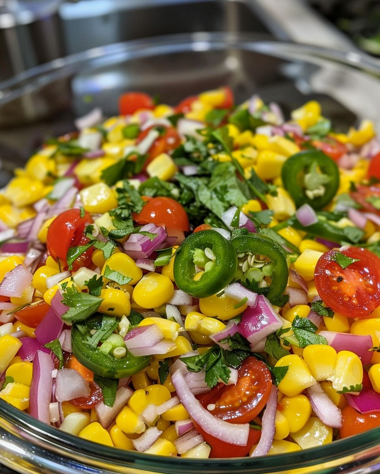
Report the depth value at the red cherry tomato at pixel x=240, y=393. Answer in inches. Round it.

7in

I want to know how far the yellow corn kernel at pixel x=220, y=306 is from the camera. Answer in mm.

181mm

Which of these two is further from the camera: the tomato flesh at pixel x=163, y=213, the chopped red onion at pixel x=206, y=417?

The tomato flesh

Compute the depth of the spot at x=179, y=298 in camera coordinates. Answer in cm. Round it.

19cm

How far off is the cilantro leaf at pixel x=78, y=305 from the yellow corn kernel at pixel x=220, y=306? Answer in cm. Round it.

4cm

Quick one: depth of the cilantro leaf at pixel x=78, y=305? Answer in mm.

179mm

